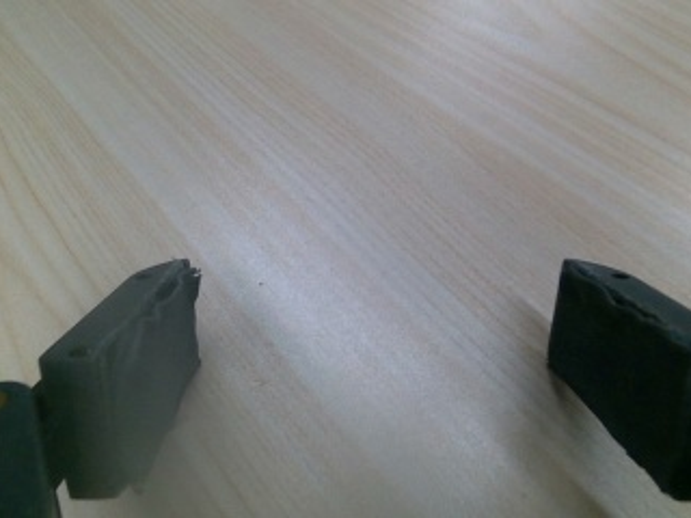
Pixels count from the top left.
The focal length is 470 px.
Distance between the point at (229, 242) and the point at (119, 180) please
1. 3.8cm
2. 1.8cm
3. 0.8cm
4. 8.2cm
1.
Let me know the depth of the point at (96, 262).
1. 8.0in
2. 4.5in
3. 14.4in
2.
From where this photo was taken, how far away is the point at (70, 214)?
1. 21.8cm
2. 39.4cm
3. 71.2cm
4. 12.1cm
4.
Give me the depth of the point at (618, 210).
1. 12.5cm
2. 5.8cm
1.
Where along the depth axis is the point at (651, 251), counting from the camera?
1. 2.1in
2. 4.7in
2.
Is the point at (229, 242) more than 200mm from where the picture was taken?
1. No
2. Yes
1.
